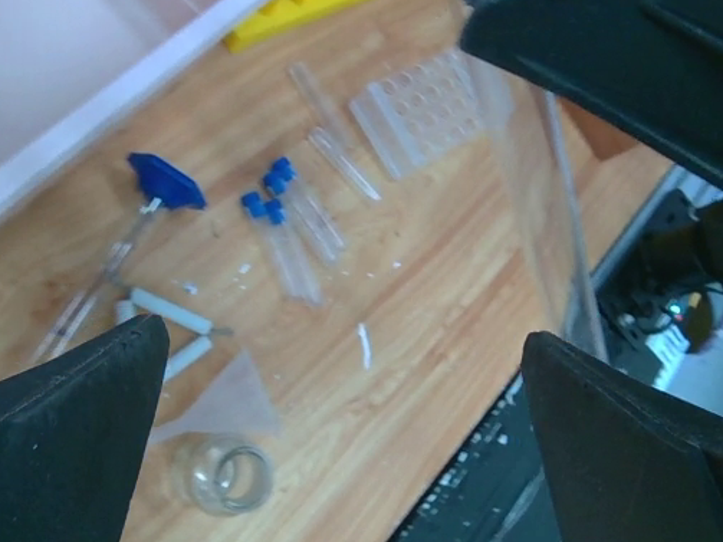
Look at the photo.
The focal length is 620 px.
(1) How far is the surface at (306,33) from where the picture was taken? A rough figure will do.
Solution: 50 centimetres.
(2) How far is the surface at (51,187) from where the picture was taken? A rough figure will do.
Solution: 39 centimetres.
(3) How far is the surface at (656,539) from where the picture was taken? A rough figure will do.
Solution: 8 centimetres.
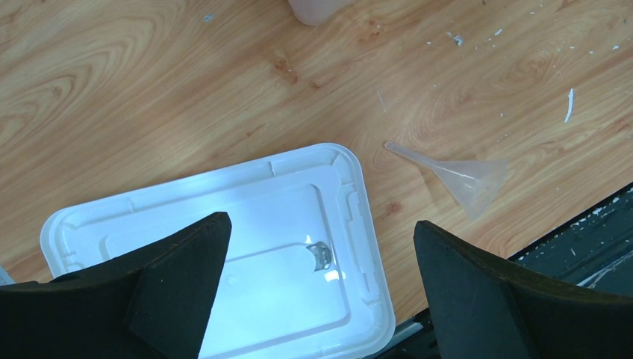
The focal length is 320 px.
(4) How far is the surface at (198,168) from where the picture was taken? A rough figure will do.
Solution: 30 centimetres.
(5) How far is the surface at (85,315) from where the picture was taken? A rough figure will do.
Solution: 6 centimetres.
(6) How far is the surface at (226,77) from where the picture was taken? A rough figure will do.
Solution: 29 centimetres.
